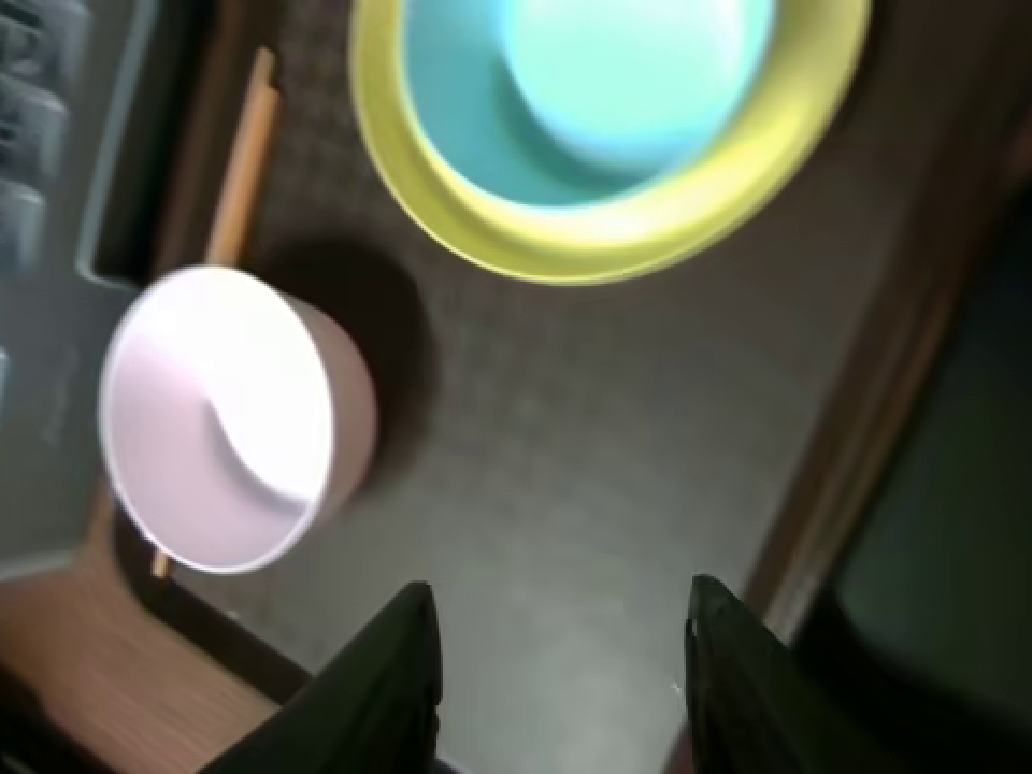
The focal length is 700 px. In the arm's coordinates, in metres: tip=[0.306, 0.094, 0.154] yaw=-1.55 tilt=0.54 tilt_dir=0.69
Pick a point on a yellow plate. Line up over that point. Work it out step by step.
Yellow plate: pixel (609, 239)
Where the gripper would land: (709, 477)
Offset right in the image ≈ -0.034 m
Offset up in the image ≈ 0.085 m
Image right, in the arm's axes = (cos(yaw), sin(yaw)) = (cos(-1.55), sin(-1.55)) = (0.021, -1.000)
Image up, in the arm's axes = (-sin(yaw), cos(yaw)) = (1.000, 0.021)
Move = offset right * image right + offset up * image up = -0.034 * (0.021, -1.000) + 0.085 * (1.000, 0.021) = (0.084, 0.036) m
New position = tip + move = (0.306, 0.094) + (0.084, 0.036) = (0.390, 0.130) m
Distance to move = sqrt(0.084^2 + 0.036^2) = 0.091 m
Already lined up (within 0.02 m)? 0.091 >= 0.02, so no
